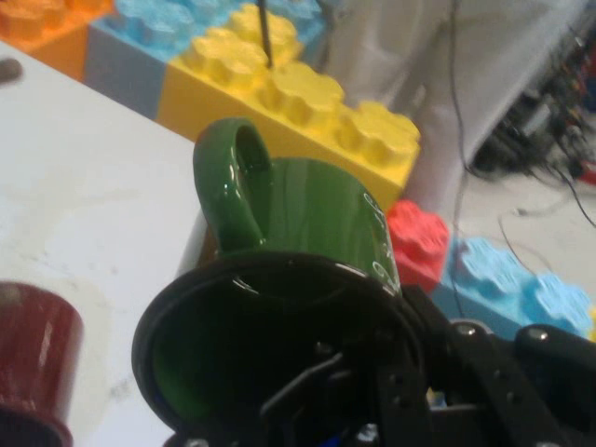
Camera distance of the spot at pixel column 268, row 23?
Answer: 110 cm
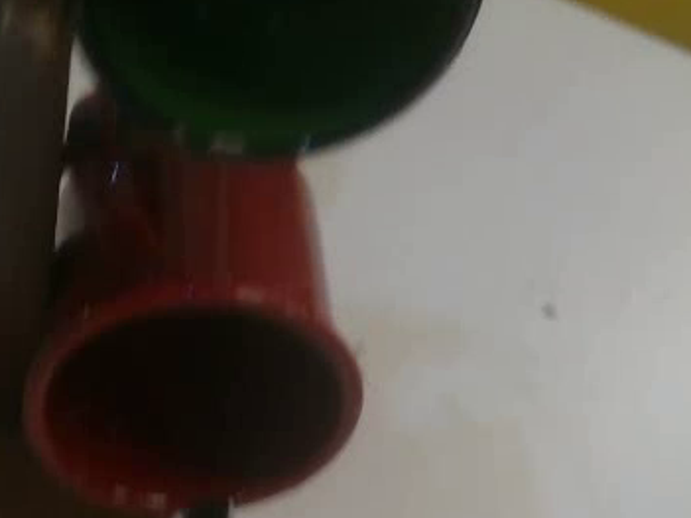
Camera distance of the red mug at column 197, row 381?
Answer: 41 cm
